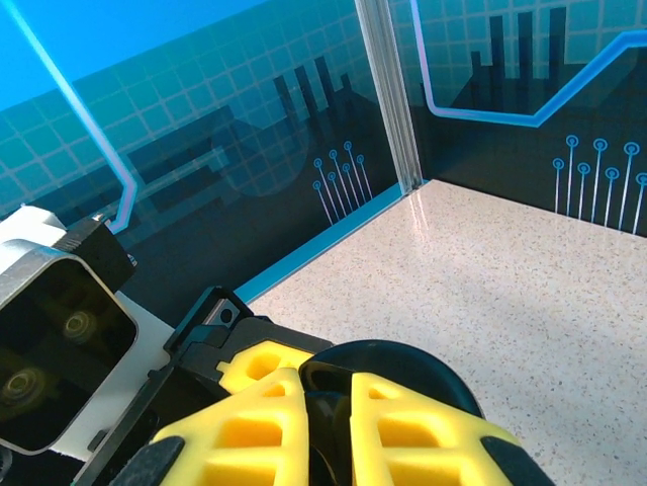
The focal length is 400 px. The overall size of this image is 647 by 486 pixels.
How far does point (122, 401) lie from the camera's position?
136mm

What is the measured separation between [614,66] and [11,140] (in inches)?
29.57

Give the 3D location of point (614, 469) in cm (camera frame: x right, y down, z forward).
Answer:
(25.3, 19.4, 34.3)

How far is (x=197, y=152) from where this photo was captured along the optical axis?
63.7 centimetres

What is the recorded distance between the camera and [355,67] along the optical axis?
734 mm

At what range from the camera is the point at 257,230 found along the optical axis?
2.431ft

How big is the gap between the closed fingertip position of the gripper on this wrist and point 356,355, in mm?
11

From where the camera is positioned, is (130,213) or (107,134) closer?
(107,134)

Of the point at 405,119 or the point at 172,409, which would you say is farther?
the point at 405,119

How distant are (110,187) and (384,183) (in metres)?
0.535

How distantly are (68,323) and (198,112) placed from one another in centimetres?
57.9

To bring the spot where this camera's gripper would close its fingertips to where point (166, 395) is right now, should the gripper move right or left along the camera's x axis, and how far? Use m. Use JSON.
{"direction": "left", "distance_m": 0.054}

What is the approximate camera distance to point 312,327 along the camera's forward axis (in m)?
0.596

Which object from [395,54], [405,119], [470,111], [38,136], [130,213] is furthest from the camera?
[405,119]

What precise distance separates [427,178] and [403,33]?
0.293 metres

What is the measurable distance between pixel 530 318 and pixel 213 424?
507 millimetres

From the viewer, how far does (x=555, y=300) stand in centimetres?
50.0

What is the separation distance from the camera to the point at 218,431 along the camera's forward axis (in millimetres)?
66

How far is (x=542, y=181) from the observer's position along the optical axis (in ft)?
2.054

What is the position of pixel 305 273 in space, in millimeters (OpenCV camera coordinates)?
(-34, 48, 710)

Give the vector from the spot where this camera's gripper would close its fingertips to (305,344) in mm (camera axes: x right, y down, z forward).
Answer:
(-7, -3, 33)

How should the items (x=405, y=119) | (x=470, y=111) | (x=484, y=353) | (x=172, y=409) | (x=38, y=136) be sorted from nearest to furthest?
(x=172, y=409) → (x=484, y=353) → (x=38, y=136) → (x=470, y=111) → (x=405, y=119)

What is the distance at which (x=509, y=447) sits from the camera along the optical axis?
0.059 meters

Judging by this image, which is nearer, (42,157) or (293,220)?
(42,157)

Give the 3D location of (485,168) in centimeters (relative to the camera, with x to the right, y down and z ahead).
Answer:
(28.9, -14.1, 70.9)

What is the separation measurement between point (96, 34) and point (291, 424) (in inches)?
24.38

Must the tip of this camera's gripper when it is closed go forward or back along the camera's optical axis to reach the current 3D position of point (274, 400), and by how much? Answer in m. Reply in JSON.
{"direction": "back", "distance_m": 0.018}
